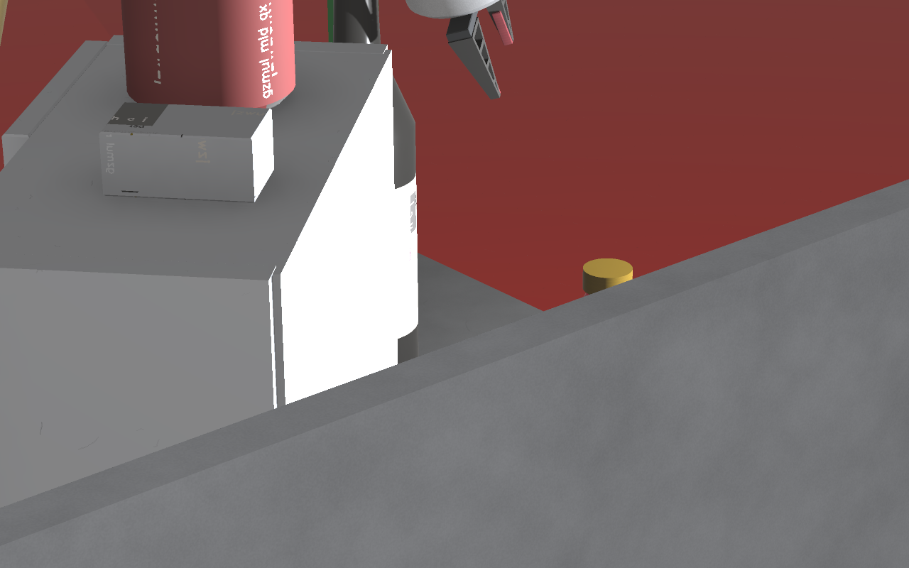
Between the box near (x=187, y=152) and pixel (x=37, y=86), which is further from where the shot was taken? pixel (x=37, y=86)
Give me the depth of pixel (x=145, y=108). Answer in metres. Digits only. 1.14
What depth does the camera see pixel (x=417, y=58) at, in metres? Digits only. 4.40
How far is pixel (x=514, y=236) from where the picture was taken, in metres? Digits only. 3.62
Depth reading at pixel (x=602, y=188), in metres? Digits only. 3.80
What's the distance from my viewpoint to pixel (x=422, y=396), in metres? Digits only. 0.80
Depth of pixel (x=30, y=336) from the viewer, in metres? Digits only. 1.06
